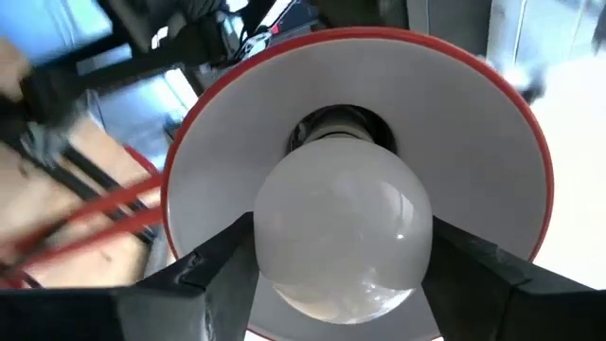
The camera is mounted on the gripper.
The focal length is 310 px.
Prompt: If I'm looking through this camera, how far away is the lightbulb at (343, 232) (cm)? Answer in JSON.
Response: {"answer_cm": 7.9}

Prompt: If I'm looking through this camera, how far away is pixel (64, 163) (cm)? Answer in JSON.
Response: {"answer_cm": 60.0}

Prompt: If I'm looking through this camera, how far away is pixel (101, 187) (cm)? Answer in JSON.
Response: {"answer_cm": 67.0}

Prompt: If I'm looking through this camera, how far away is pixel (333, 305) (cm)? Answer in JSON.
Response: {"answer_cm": 8.2}

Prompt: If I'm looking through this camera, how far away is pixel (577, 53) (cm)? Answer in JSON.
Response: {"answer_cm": 224.4}

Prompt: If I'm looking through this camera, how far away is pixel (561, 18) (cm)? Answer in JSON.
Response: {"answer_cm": 228.6}

